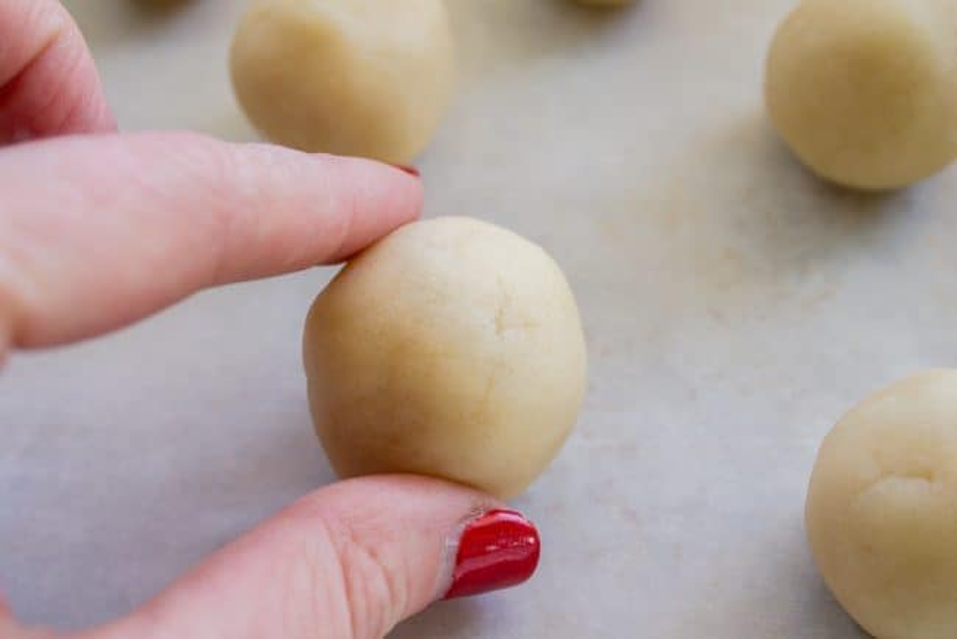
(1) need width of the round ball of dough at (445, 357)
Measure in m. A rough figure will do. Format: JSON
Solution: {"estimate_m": 0.03}
